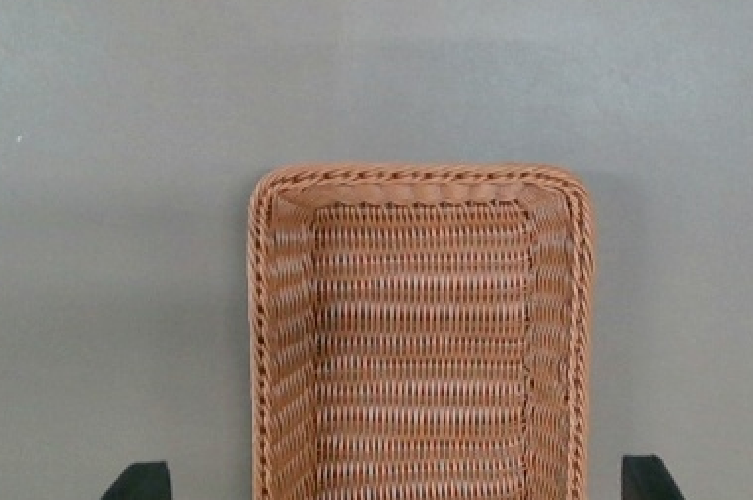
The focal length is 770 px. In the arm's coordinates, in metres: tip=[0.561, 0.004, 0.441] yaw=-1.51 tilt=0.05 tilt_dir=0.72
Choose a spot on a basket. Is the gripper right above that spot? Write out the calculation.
Basket: at (424, 290)
Going straight down, the gripper lands at: (445, 226)
Offset right in the image ~ -0.017 m
Offset up in the image ~ -0.049 m
Image right, in the arm's axes = (cos(yaw), sin(yaw)) = (cos(-1.51), sin(-1.51)) = (0.061, -0.998)
Image up, in the arm's axes = (-sin(yaw), cos(yaw)) = (0.998, 0.061)
Move = offset right * image right + offset up * image up = -0.017 * (0.061, -0.998) + (-0.049) * (0.998, 0.061) = (-0.050, 0.014) m
Target = tip + move = (0.561, 0.004) + (-0.050, 0.014) = (0.511, 0.018) m
Length of the move = sqrt((-0.050)**2 + 0.014**2) = 0.052 m
Lined up (within 0.02 m)? 0.052 >= 0.02, so no
